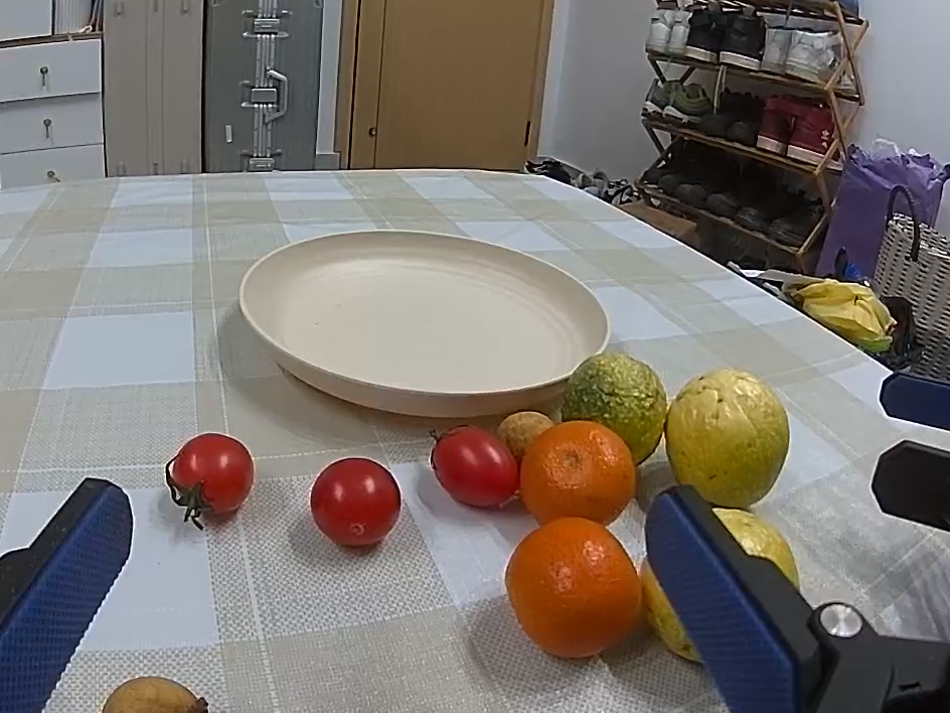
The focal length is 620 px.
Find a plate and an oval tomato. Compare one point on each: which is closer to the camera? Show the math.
Plate: at (434, 325), depth ≈ 40.3 cm
Oval tomato: at (355, 503), depth ≈ 22.3 cm
Compare the depths: 22.3 < 40.3
Closer: oval tomato
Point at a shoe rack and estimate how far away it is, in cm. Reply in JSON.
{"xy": [842, 90], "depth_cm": 143.4}
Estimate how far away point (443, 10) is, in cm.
233.5
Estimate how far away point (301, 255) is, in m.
0.448
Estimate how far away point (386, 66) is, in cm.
237.4
